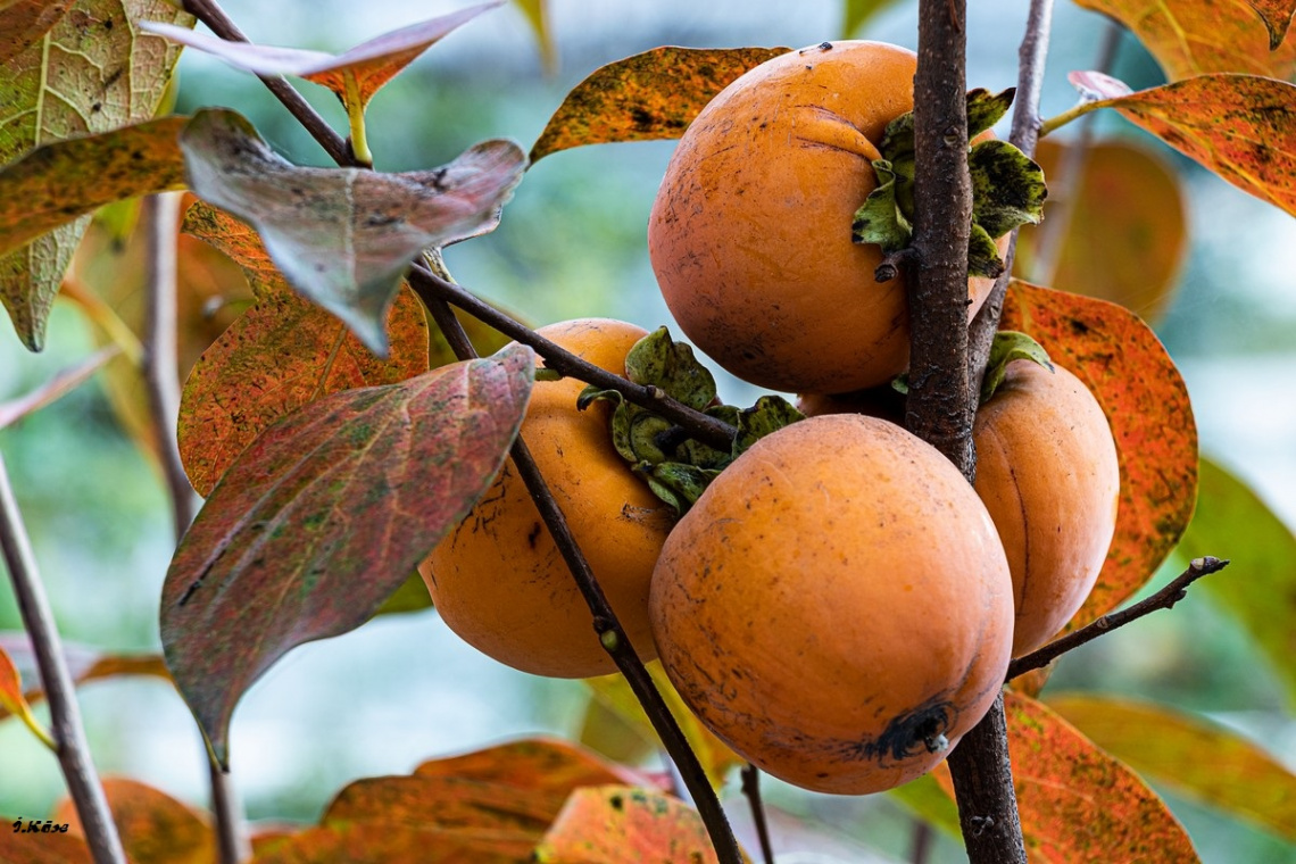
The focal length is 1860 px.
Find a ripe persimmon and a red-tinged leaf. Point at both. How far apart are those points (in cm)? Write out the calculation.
Ripe persimmon: pixel (838, 606), depth ≈ 34.1 cm
Red-tinged leaf: pixel (332, 521), depth ≈ 33.3 cm
Difference in the image plane ≈ 9.3 cm
Depth difference = 34.1 − 33.3 = 0.8 cm
Distance = √(difference in the image plane² + depth difference²) = √(9.3² + 0.8²) = 9.3 cm
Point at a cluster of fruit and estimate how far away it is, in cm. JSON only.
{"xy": [825, 499], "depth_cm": 34.7}
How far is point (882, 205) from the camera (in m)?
0.37
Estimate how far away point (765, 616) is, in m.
0.34
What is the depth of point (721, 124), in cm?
38.0
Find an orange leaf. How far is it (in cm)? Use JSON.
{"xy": [1132, 425], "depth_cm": 47.4}
